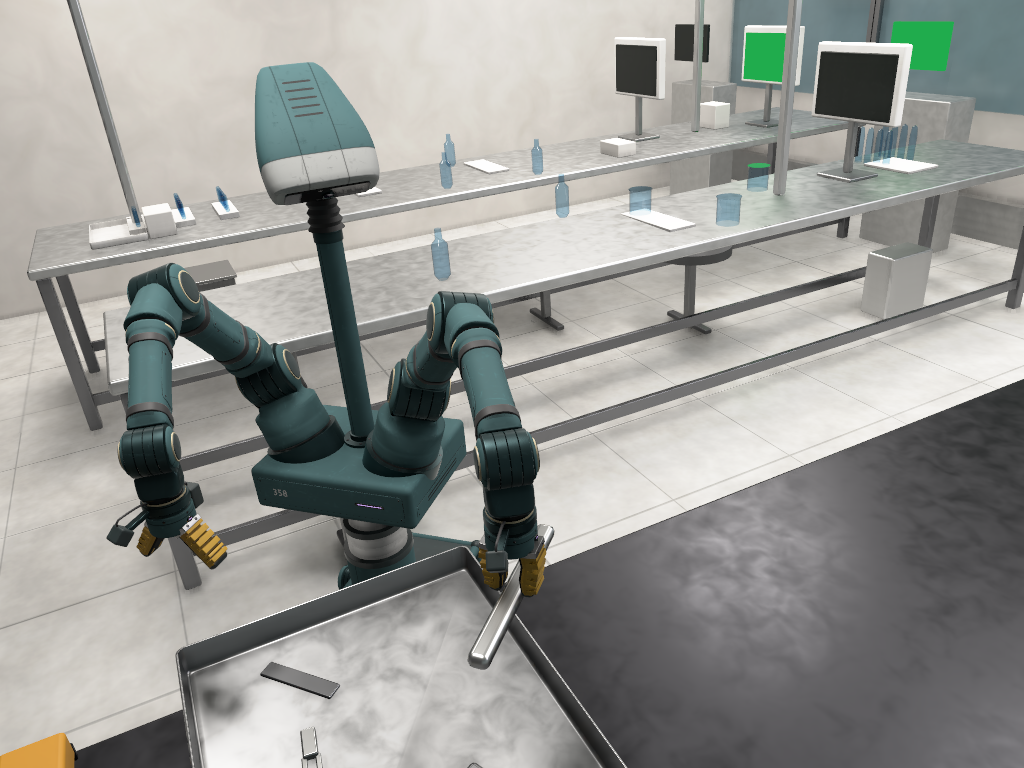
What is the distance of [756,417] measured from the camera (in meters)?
3.57

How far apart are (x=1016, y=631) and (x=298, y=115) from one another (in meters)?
1.50

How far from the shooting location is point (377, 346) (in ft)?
15.09

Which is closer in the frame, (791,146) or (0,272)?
(0,272)

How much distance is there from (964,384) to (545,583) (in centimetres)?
311.1

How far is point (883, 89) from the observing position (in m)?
3.63

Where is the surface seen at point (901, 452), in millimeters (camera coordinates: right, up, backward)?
(869, -153, -1739)

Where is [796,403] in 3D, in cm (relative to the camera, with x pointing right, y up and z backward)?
(133.7, -9.2, -366.1)

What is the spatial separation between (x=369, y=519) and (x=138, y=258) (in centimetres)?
267.0

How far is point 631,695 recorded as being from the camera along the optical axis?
1.20 m

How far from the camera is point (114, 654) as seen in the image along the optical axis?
8.281 ft

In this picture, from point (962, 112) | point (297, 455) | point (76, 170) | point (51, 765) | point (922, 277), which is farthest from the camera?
point (76, 170)

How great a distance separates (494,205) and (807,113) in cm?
260.9

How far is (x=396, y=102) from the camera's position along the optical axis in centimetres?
611.7

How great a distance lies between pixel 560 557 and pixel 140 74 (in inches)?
179.76

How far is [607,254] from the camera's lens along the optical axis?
3131 mm

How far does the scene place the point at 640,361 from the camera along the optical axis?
4.17 m

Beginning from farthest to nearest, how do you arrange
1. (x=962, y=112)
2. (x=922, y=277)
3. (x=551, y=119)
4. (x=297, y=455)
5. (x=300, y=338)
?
(x=551, y=119) > (x=962, y=112) > (x=922, y=277) > (x=300, y=338) > (x=297, y=455)

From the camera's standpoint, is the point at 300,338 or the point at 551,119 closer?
the point at 300,338

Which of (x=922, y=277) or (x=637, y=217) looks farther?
(x=922, y=277)

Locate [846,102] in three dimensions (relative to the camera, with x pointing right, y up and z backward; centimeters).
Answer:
(164.6, 138.5, -383.4)

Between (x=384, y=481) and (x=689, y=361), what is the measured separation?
9.312ft

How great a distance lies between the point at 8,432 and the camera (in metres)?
3.95
